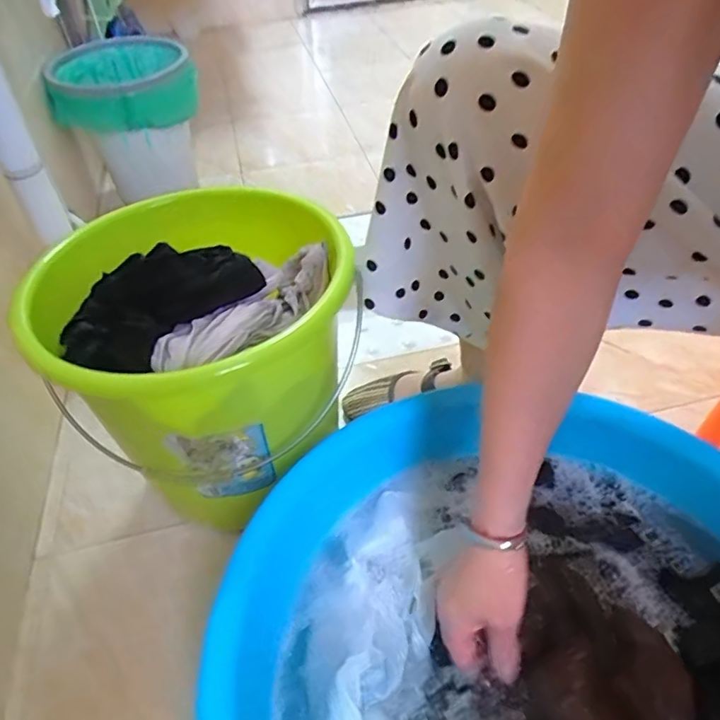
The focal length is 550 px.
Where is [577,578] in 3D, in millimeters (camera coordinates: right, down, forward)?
(192, 194, 490)

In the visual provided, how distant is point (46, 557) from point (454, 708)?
48.8cm

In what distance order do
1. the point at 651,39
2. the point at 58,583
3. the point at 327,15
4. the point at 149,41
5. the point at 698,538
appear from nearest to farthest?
the point at 651,39
the point at 698,538
the point at 58,583
the point at 149,41
the point at 327,15

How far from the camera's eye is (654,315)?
0.463m

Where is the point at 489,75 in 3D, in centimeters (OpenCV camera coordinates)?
(8.8, -19.5, 37.9)

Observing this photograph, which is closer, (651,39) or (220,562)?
(651,39)

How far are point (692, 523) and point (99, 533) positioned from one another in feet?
2.107

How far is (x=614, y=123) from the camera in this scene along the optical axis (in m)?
0.276

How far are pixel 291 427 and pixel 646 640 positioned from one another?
0.351 m

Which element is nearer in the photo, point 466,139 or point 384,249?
point 466,139

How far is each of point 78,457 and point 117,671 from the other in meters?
0.277

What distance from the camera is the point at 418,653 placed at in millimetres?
489

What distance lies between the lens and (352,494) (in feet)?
1.817

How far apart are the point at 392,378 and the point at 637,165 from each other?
50.8 cm

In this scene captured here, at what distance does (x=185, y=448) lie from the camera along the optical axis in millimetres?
507

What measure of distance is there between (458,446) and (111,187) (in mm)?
995

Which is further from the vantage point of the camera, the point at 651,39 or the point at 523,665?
the point at 523,665

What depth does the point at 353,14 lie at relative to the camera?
2.083 metres

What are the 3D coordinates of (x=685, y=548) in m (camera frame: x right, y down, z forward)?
(0.296, 0.171, 0.503)

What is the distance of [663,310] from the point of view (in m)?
0.455

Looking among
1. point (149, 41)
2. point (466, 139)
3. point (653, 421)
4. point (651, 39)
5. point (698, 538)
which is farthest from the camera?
point (149, 41)

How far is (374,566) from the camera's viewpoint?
52.4 cm

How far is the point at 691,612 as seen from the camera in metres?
0.466
